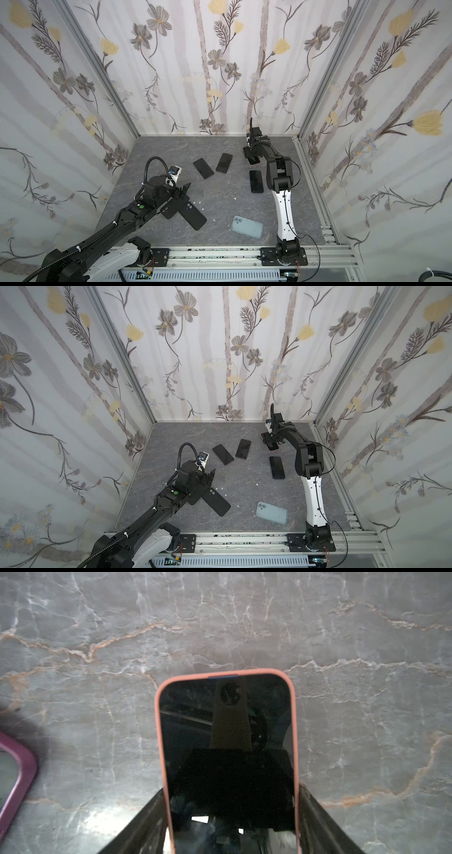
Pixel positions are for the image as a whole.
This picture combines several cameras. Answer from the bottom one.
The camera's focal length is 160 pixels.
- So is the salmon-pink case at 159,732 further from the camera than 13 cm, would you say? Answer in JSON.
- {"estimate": false}
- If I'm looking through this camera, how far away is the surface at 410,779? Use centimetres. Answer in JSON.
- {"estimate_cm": 10.5}
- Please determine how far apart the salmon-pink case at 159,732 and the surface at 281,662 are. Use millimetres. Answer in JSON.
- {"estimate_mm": 81}
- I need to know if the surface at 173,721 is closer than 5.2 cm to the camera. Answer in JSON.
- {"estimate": false}
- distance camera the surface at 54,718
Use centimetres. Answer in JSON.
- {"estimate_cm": 9.9}
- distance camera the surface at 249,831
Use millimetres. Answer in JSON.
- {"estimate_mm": 89}
